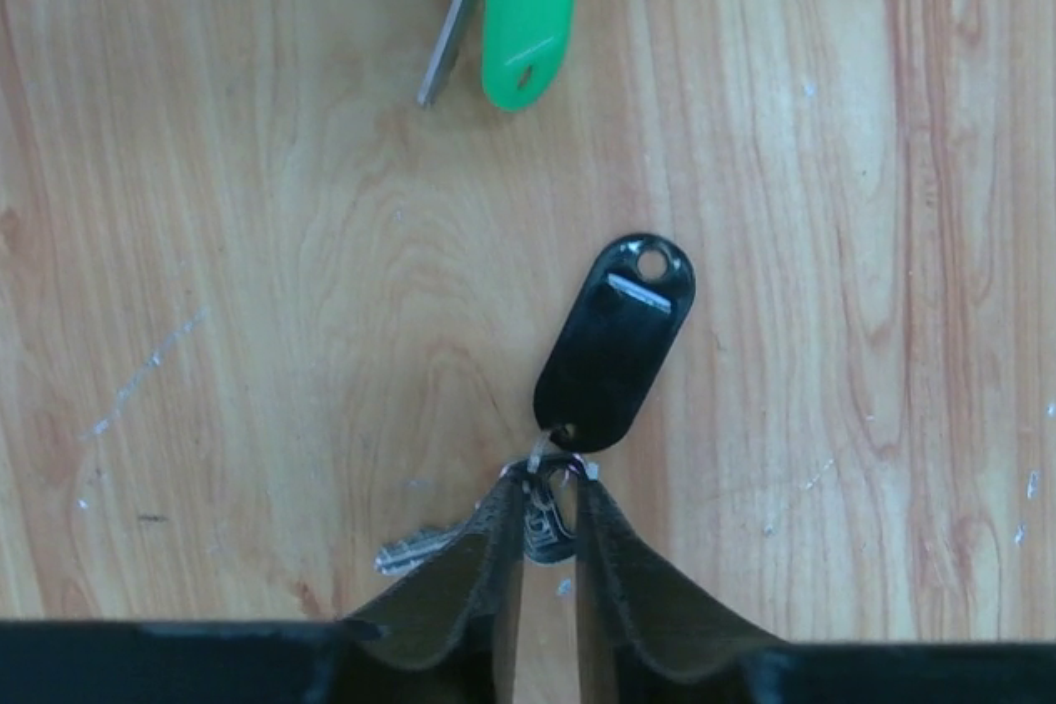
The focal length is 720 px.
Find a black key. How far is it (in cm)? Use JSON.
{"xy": [614, 342], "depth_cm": 15.3}
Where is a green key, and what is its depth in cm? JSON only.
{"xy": [524, 47], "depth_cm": 13.1}
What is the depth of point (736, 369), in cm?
15.4
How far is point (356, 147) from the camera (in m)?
0.152
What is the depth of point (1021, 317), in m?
0.148
